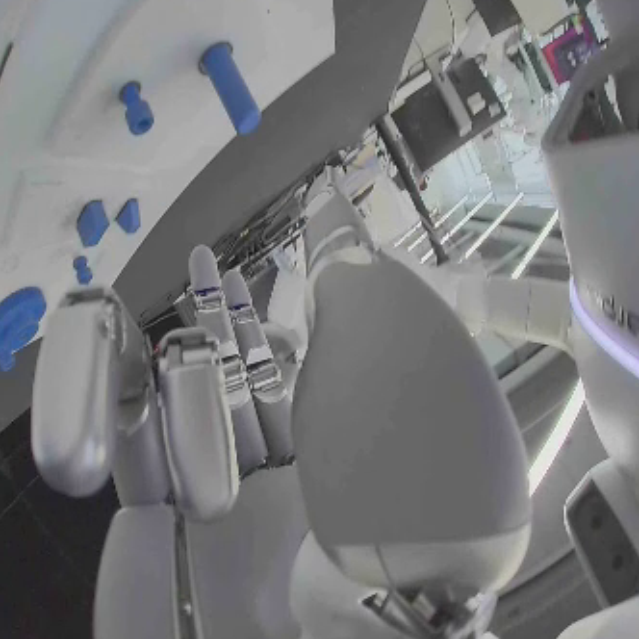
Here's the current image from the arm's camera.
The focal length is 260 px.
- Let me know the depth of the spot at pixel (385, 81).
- 33.8 cm
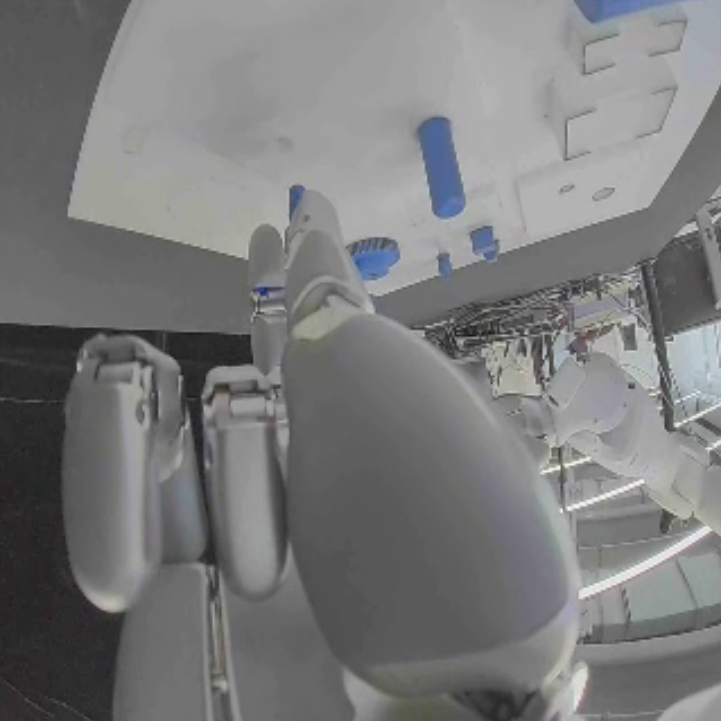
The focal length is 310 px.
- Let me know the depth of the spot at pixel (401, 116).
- 13.2 cm
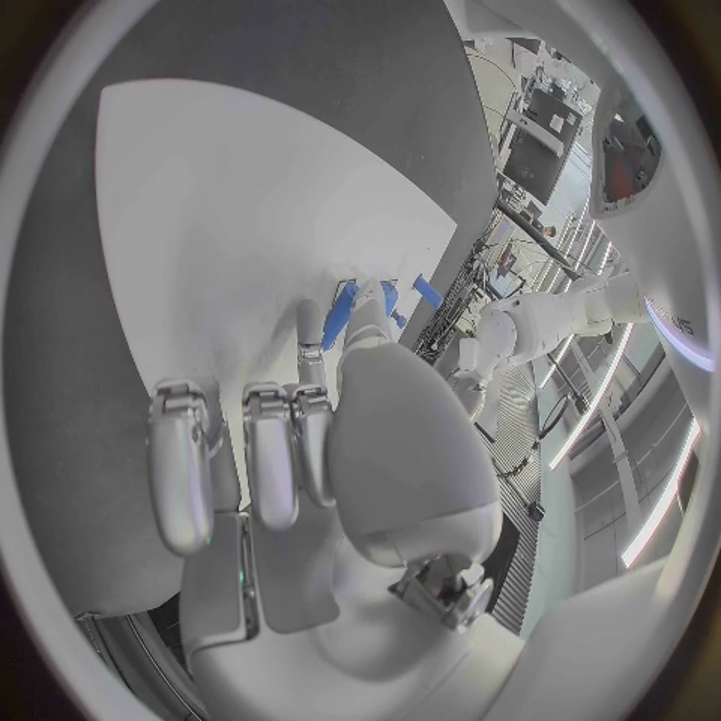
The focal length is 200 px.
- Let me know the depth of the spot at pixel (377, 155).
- 10.1 cm
